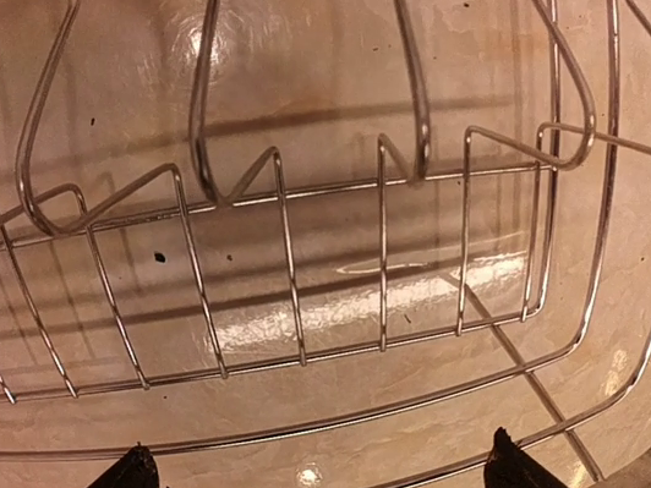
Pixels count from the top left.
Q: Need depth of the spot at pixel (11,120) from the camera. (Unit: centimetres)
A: Around 12.3 cm.
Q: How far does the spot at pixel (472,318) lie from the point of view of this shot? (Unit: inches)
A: Around 7.7 in.
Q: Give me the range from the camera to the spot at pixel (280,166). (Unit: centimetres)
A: Around 15.1 cm.
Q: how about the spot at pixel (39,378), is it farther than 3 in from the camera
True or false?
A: True.
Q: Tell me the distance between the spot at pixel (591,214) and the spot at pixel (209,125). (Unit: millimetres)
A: Around 182 mm.
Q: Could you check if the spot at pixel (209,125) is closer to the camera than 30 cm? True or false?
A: True.
